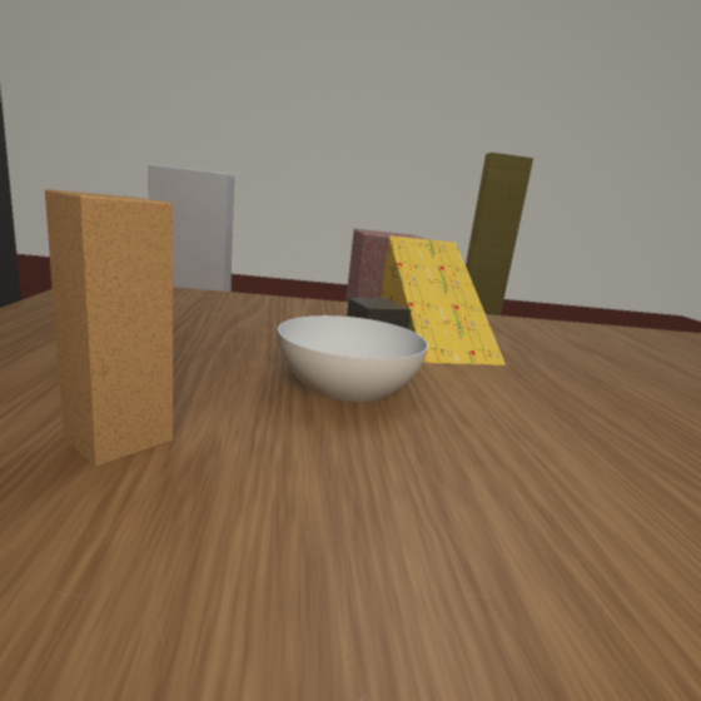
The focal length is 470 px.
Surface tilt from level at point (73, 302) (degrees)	90°
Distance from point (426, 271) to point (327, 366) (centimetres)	30 centimetres
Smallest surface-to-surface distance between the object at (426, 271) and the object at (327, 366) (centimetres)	6 centimetres
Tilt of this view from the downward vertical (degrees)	73°
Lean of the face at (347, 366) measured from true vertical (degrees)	9°
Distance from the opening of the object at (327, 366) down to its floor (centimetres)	4 centimetres
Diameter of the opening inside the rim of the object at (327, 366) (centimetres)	13 centimetres
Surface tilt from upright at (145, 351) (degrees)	0°
